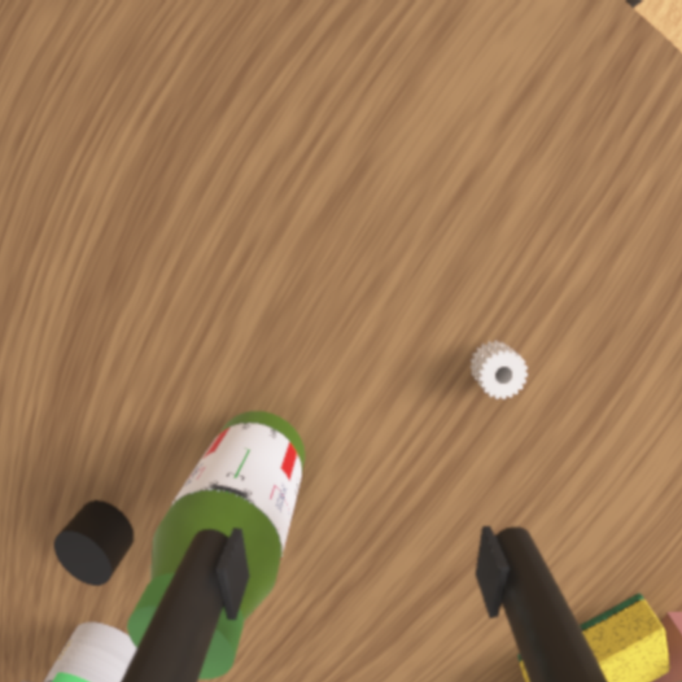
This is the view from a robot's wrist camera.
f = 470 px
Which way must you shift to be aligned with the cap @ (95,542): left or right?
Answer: Pretty sure it's left.
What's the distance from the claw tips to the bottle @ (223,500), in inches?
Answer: Estimated at 2.1 inches.
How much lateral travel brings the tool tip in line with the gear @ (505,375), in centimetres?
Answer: My estimate is 6.1 centimetres to the right.
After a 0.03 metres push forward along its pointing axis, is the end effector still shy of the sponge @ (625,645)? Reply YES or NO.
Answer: YES.
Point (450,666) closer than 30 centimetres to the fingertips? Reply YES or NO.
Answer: YES.
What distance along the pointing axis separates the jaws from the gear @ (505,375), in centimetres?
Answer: The gear @ (505,375): 9.4 centimetres.
